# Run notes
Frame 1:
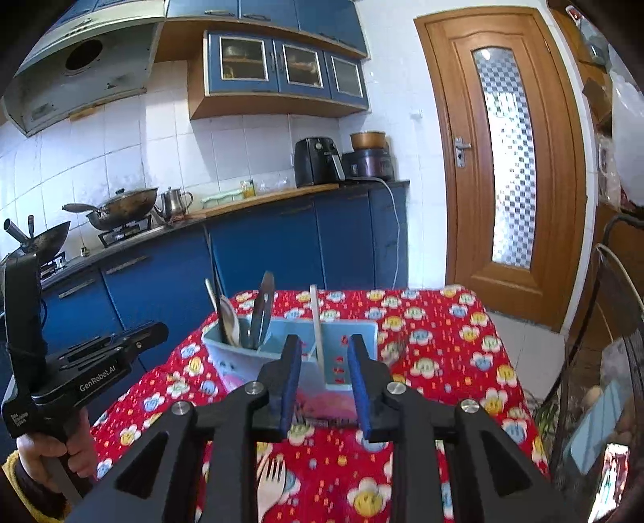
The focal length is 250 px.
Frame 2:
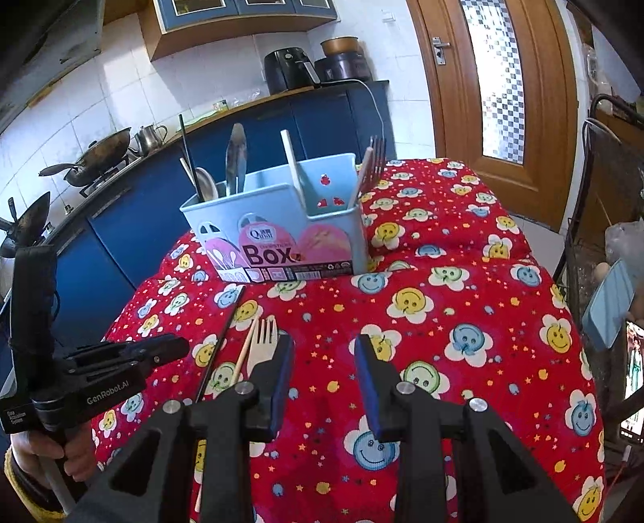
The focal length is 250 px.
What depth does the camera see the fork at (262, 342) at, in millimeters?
Its depth is about 210 millimetres.
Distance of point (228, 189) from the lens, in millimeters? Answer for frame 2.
Depth: 238 millimetres.
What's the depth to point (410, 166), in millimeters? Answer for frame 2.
Approximately 424 millimetres.
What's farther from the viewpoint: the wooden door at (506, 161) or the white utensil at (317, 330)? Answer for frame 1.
I'd go with the wooden door.
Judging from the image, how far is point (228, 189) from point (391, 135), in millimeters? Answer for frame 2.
Straight line: 1496 millimetres.
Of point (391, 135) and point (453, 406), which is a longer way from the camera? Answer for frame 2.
Point (391, 135) is the more distant one.
